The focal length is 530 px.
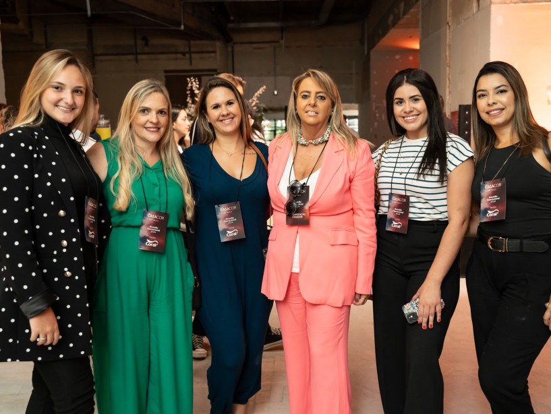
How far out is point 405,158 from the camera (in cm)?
211

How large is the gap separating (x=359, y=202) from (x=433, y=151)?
1.13ft

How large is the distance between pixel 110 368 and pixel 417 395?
119 cm

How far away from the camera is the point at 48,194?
1.75 metres

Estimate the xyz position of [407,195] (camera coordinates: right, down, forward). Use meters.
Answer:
(0.52, -0.04, 2.07)

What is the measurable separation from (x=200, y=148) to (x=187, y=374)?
99 centimetres

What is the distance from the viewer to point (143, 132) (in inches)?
85.9

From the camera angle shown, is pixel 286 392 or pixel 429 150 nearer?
pixel 429 150

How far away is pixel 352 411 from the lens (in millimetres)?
2748

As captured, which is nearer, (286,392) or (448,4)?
(286,392)

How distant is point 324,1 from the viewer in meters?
12.1

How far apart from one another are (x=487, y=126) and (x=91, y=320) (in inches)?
68.2

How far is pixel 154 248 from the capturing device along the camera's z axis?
2.08 meters

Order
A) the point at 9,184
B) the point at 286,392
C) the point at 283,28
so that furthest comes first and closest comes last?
the point at 283,28, the point at 286,392, the point at 9,184

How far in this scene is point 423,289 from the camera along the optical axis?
2015 mm

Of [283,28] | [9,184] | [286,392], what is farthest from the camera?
[283,28]

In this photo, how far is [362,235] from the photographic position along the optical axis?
2.12 m

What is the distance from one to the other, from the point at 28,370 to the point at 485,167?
2.93 meters

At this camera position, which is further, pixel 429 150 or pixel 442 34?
pixel 442 34

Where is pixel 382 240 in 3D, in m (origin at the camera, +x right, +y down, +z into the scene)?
(0.44, 0.13, 2.16)

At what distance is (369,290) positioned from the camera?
2.15 meters

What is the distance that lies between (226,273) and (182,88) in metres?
12.2

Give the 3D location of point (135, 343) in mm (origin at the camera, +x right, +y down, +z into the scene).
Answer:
(-552, 536, 2097)
